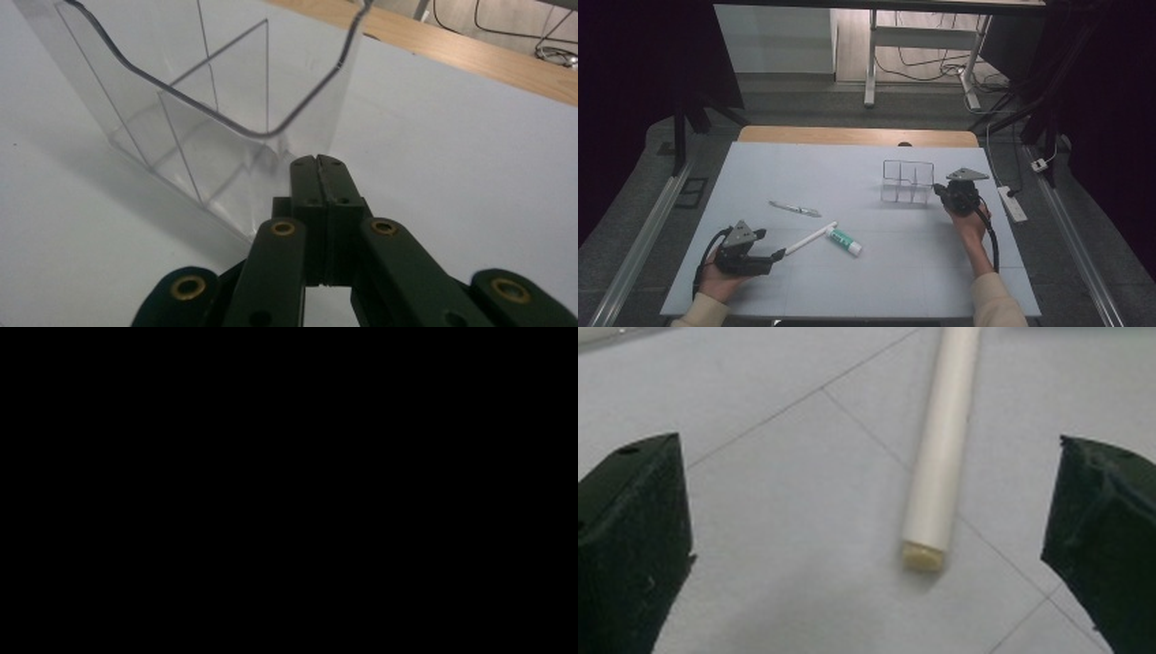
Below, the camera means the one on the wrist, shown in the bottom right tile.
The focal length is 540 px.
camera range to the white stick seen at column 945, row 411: 16.6 centimetres.
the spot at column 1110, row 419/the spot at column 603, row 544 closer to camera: The spot at column 603, row 544.
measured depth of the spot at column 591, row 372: 16.8 centimetres.
